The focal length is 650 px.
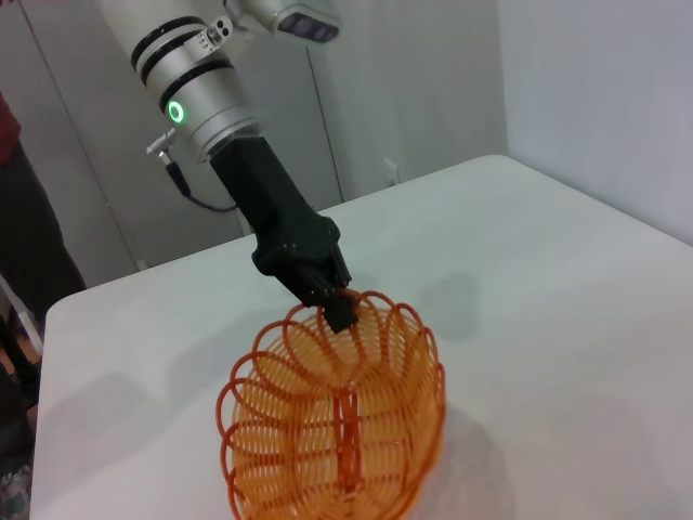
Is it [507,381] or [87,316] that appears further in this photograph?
[87,316]

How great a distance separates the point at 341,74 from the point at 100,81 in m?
0.647

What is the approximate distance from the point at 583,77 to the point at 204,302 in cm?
46.3

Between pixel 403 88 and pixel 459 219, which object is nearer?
pixel 459 219

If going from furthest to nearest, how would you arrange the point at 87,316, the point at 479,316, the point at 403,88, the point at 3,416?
the point at 3,416
the point at 403,88
the point at 87,316
the point at 479,316

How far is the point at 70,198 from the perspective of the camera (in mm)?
1874

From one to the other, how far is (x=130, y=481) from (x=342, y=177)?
146.8cm

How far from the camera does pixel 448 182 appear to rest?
32.83 inches

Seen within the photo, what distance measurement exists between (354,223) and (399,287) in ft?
0.523

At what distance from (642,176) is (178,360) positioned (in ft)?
1.592

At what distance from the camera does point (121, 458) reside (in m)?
0.500

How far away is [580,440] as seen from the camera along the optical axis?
1.457ft

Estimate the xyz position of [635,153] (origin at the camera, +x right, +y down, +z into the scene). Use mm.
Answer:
(281, -109, 661)

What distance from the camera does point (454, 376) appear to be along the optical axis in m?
0.518

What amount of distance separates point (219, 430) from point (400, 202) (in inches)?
15.85

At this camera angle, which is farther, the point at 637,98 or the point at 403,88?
the point at 403,88

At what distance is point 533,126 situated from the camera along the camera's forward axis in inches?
32.19

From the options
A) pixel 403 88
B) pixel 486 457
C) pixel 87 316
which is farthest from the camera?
pixel 403 88

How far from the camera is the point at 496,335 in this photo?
1.818ft

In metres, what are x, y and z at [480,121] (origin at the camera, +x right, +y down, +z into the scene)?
(0.192, -0.213, 1.000)

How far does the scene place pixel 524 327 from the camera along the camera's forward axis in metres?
0.557

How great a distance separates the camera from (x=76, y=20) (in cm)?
161.6

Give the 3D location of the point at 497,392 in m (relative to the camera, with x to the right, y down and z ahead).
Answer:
(0.108, 0.098, 0.495)
